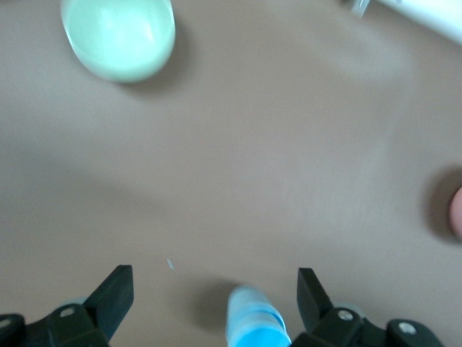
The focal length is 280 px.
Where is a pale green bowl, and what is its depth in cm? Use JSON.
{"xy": [119, 35], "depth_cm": 39.8}
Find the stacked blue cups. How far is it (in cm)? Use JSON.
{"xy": [254, 322], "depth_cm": 32.9}
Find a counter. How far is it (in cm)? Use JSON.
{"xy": [289, 158], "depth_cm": 43.7}
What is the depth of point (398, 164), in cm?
45.6
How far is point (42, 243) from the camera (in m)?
0.405
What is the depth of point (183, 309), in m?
0.428
